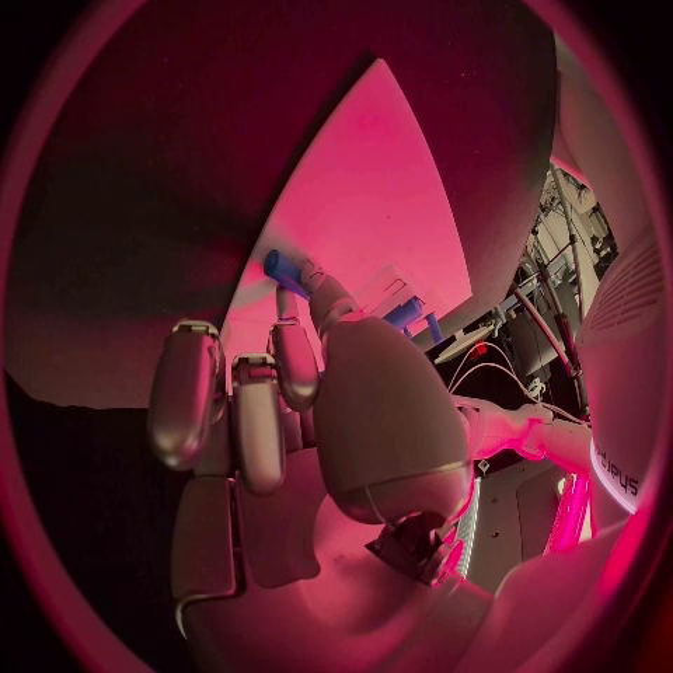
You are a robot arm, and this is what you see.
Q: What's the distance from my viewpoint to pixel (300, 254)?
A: 11.8 cm.
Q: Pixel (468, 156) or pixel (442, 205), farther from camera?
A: Pixel (442, 205).
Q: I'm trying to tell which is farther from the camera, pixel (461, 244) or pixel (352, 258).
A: Pixel (461, 244).
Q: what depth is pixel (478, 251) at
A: 19.6 cm.
